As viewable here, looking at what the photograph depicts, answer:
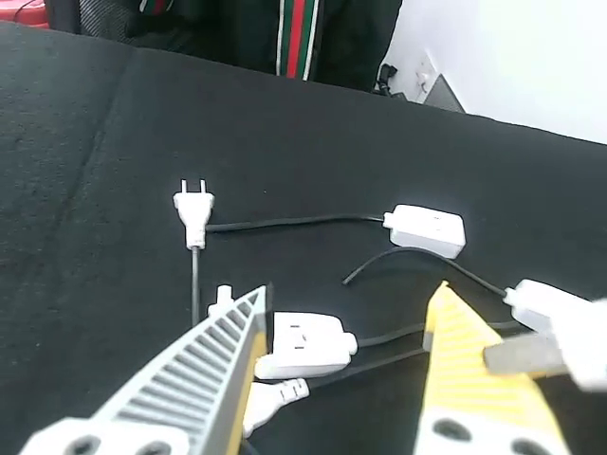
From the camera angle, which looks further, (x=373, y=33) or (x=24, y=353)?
(x=373, y=33)

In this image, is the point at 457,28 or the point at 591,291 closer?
the point at 591,291

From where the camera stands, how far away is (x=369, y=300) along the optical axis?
265mm

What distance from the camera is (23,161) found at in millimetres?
268

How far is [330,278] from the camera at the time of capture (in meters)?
0.269

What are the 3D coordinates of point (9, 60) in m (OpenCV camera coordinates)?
(-0.229, -0.131, 0.332)

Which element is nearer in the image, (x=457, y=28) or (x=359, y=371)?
(x=359, y=371)

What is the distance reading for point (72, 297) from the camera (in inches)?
8.52

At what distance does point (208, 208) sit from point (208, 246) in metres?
0.029

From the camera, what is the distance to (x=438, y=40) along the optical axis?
1.116 m

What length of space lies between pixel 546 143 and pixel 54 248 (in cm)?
49.4

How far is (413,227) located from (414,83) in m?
1.024

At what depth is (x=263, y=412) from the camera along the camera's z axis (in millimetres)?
193

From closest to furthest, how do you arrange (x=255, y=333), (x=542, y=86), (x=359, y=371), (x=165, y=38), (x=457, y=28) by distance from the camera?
1. (x=255, y=333)
2. (x=359, y=371)
3. (x=165, y=38)
4. (x=542, y=86)
5. (x=457, y=28)

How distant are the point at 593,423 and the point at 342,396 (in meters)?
0.153

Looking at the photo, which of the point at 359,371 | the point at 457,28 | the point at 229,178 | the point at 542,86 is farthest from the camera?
the point at 457,28

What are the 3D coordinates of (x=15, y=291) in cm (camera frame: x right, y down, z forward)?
(-14.1, 3.1, 21.0)

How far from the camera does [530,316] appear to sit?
28.1cm

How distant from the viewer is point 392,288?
10.90 inches

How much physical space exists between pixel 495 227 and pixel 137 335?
28.3 centimetres

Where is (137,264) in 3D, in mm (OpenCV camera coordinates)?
(-93, 20, 239)

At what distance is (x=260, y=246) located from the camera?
0.271 meters

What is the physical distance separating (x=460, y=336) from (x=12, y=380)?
185mm
